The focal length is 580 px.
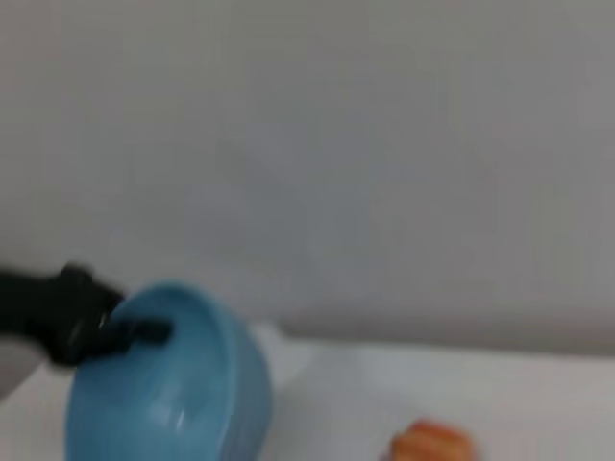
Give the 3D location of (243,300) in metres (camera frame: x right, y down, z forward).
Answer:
(-0.080, 0.077, 0.657)

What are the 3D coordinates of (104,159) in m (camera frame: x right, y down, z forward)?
(-0.215, -0.074, 0.600)

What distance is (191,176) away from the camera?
1.852ft

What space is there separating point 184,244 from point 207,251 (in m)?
0.028

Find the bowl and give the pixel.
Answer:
(168, 385)

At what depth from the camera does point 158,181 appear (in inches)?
23.24

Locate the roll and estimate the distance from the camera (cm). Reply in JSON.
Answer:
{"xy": [431, 445], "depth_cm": 39.2}

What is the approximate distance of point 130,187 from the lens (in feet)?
2.012

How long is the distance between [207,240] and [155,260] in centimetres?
9.7

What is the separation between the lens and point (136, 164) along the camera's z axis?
585mm

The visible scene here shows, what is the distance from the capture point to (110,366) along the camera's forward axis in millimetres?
453

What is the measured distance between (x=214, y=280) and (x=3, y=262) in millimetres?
345

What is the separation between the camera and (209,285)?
0.666 m

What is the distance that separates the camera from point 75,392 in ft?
1.455

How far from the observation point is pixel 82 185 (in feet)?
2.102
